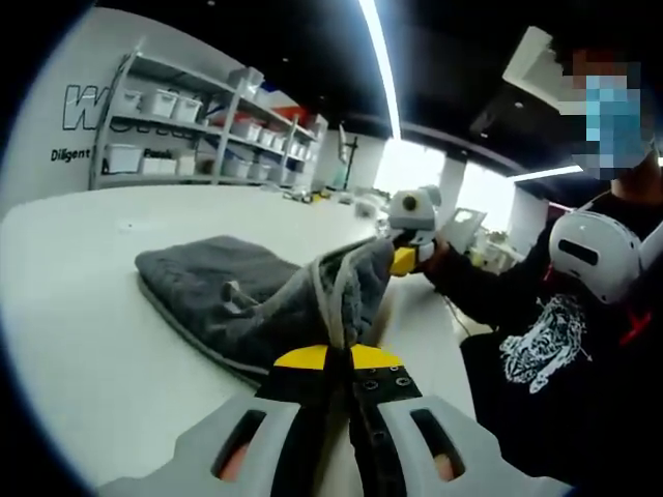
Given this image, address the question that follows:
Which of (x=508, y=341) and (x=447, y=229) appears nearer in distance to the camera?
(x=508, y=341)

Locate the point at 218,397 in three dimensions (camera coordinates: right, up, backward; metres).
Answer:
(-0.073, -0.093, -0.099)

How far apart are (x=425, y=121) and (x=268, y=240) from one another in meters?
5.279

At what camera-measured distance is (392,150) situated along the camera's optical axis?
5518mm

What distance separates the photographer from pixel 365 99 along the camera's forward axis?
3743 mm

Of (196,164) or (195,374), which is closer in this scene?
(195,374)

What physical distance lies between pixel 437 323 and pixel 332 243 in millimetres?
311

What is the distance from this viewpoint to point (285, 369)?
0.085 meters

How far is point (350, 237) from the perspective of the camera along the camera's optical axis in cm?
63.2

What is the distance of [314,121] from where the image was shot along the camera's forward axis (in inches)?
179.35

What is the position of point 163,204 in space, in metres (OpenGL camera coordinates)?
(-0.492, 0.124, -0.476)

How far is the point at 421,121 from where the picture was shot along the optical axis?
427.0cm

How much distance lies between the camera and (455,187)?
5.200 m

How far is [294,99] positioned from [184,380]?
5156mm

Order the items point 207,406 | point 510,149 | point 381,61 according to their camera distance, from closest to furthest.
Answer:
1. point 207,406
2. point 381,61
3. point 510,149

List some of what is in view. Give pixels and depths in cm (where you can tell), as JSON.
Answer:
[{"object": "white table", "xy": [73, 311]}, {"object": "black printed shirt", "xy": [549, 352]}, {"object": "grey folded towel", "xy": [223, 285], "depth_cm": 18.4}]

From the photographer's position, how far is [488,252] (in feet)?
11.814

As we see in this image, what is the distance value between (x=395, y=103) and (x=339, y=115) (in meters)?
2.115
